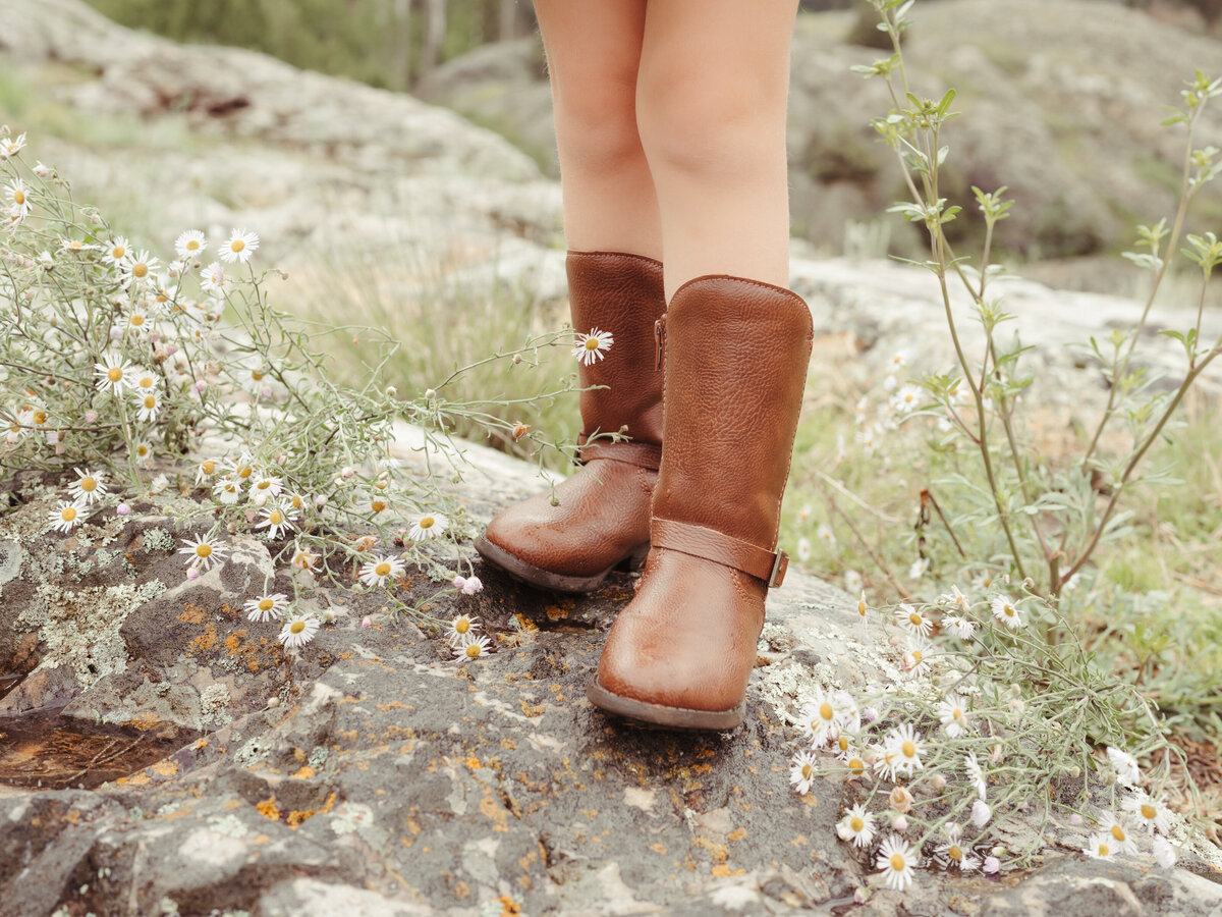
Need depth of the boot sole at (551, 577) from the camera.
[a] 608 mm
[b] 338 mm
a

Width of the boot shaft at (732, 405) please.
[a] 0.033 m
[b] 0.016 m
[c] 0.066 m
c

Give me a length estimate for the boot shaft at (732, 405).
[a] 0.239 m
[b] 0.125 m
b

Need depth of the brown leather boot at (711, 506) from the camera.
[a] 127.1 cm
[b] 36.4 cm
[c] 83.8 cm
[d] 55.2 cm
d

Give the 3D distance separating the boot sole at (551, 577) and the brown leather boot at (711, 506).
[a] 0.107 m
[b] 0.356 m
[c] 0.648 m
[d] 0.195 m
a

